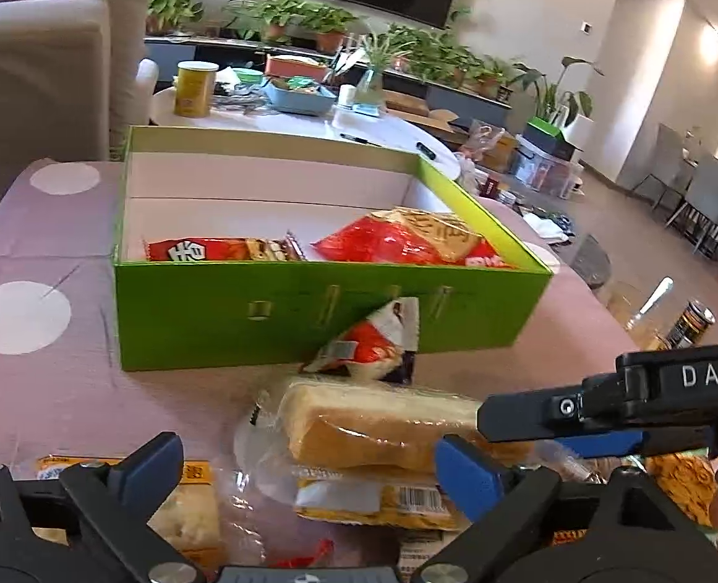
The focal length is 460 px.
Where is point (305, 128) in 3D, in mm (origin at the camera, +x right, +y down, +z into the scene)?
(-111, -362, 982)

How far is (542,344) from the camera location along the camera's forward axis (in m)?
0.354

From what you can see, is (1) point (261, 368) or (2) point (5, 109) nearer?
(1) point (261, 368)

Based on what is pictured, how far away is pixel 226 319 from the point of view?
221 mm

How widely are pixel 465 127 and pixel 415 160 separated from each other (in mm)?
2526

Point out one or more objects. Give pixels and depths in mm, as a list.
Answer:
- large red snack bag (400, 240): 279 mm
- green box (245, 314): 223 mm
- wrapped bread loaf (369, 425): 169 mm
- white round table (307, 124): 1017 mm
- small red-and-white packet (369, 345): 230 mm

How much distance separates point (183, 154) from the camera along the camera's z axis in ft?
1.148

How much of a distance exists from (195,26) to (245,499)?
242.6 cm

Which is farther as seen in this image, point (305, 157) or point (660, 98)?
point (660, 98)

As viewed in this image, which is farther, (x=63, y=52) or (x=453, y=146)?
(x=453, y=146)

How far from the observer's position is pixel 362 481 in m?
0.169

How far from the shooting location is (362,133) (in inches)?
41.55

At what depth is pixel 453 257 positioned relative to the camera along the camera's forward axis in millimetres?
314

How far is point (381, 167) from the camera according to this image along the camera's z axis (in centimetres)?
43.2

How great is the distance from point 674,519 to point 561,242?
1149 millimetres

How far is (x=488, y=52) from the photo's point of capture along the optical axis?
106.73 inches

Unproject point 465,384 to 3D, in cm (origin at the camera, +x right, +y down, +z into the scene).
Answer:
(6.9, 5.8, 28.7)

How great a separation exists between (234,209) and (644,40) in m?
4.592
